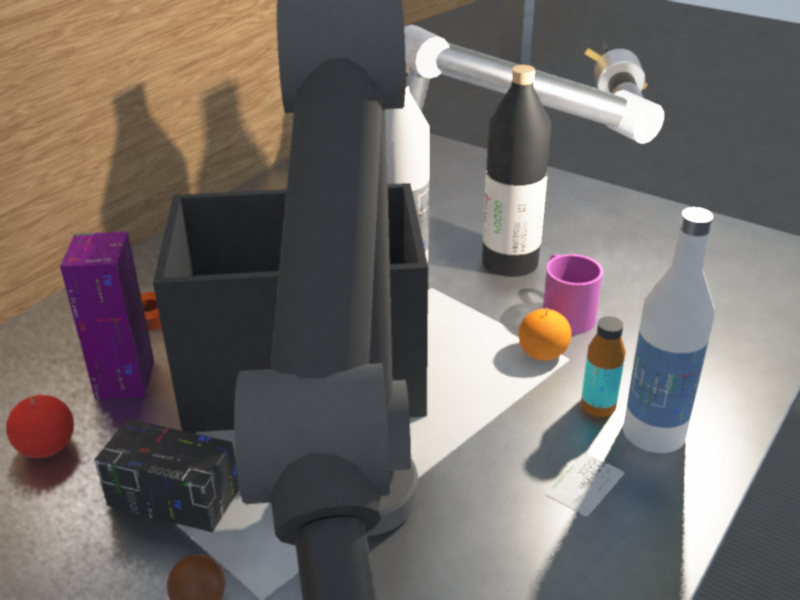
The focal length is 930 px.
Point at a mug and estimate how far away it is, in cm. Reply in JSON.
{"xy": [573, 296], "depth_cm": 124.8}
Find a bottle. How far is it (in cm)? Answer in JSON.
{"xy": [515, 179], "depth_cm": 131.0}
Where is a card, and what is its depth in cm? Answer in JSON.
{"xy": [585, 484], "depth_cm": 105.2}
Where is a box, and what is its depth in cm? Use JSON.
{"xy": [108, 314], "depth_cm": 110.8}
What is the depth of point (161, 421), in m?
1.147
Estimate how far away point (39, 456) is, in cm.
107.5
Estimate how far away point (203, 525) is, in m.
0.994
